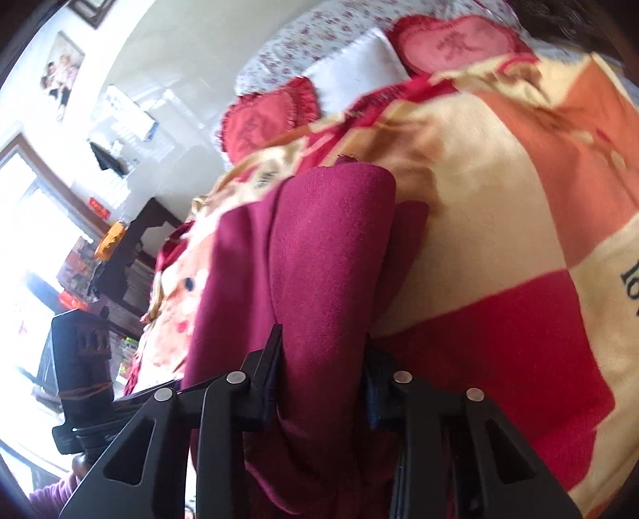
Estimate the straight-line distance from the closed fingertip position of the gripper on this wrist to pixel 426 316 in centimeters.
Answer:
6.3

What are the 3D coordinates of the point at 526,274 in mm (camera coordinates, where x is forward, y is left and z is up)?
(108, -122, -4)

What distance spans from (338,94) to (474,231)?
611 millimetres

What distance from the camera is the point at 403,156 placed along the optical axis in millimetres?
185

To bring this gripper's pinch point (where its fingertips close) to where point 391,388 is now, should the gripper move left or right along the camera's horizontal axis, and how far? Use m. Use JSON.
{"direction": "right", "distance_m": 0.023}

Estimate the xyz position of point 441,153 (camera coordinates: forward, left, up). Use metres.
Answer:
(0.171, -0.101, 0.096)

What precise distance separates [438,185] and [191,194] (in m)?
1.743

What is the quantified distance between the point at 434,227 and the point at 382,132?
0.422 feet

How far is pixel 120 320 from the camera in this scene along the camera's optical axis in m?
1.630

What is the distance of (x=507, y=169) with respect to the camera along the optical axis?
5.37 inches

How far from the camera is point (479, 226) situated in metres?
0.133

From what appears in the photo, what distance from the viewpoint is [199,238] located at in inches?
16.80

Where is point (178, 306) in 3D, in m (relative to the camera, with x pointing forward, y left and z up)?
(0.397, 0.261, -0.070)

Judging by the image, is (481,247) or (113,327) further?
(113,327)

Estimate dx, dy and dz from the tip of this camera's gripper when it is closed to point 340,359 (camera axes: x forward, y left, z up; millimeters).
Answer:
(-46, -6, 4)

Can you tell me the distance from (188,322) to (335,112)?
23.81 inches

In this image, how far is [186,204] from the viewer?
5.189 feet

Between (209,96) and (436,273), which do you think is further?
(209,96)

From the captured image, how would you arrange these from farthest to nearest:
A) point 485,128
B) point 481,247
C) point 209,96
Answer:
point 209,96, point 485,128, point 481,247

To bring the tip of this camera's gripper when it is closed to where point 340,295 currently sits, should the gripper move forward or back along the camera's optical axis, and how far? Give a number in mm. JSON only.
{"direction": "back", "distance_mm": 36}

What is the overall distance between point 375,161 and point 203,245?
32.0 centimetres

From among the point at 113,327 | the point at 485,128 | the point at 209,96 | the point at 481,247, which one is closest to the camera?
the point at 481,247

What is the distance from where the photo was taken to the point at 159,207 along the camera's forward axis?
1.552 metres

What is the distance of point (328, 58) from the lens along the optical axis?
557 mm

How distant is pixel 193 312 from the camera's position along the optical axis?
363 millimetres

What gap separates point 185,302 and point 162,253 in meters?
0.277

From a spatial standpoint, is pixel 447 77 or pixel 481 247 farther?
pixel 447 77
